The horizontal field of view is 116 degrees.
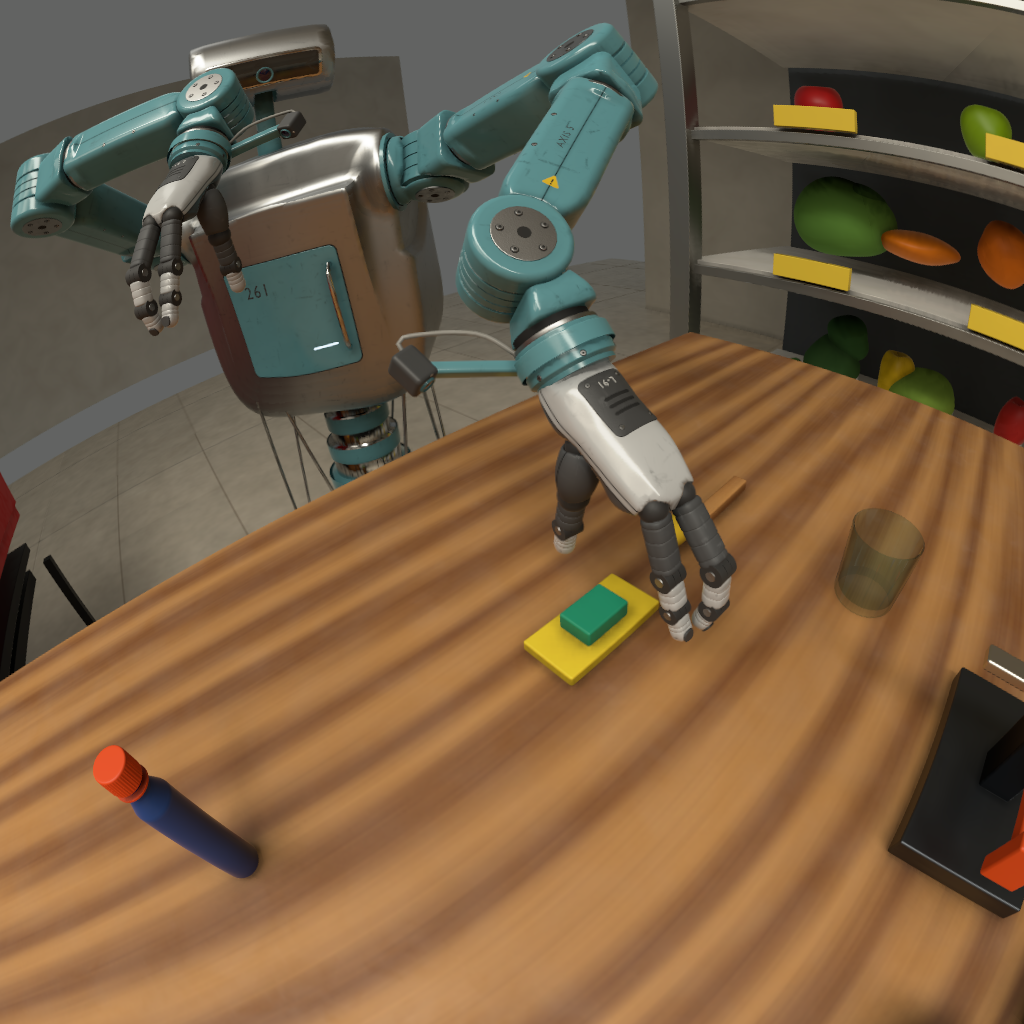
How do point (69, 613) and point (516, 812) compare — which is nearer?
point (516, 812)

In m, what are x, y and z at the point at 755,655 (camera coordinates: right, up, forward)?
(0.179, -0.105, 0.332)

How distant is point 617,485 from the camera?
264mm

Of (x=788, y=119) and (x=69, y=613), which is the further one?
(x=69, y=613)

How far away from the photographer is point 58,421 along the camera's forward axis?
4.012 metres

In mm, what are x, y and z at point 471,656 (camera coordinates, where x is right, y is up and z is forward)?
(-30, -107, 364)

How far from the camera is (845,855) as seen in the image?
20.0 centimetres

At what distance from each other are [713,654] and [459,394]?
2.556m

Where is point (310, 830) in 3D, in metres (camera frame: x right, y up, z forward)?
(-0.125, -0.198, 0.254)

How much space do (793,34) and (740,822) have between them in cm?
202.7

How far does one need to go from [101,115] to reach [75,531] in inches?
189.35

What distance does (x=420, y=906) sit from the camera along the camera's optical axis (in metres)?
0.216

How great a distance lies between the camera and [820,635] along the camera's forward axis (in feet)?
1.098

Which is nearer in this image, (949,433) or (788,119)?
(949,433)

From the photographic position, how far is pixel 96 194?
0.411 m

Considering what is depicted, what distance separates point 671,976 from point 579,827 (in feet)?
0.345

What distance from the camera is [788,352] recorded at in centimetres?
204.3

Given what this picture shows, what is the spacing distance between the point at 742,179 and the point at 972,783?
384.0cm

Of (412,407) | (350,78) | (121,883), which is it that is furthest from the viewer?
(350,78)

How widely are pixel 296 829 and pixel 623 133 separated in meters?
0.559

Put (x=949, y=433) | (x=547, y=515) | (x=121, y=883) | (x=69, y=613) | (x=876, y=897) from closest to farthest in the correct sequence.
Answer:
(x=876, y=897), (x=121, y=883), (x=547, y=515), (x=949, y=433), (x=69, y=613)

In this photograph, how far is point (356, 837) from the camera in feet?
0.825

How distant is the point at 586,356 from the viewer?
274 mm
